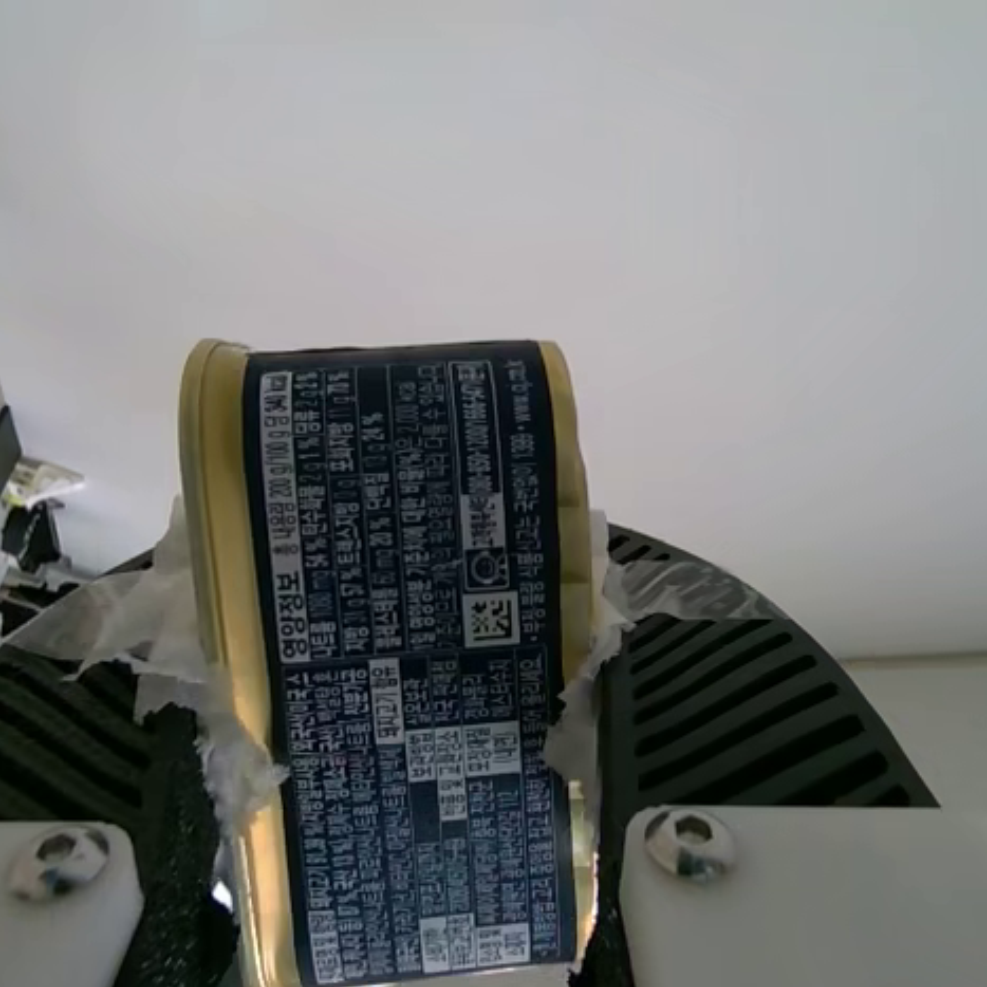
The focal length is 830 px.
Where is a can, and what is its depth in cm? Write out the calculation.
Position in the image: (396, 592)
Edge pixels: (223, 676), (588, 632)
Size in pixels = √((588 - 223)² + (676 - 632)²) = 368 px
True size ≈ 4.4 cm
Distance = focal length · true size / size in pixels = 830 · 4.4 / 368 = 9.9 cm
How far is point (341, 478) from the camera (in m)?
0.097
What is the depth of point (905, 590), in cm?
122.0
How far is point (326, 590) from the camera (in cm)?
9.8
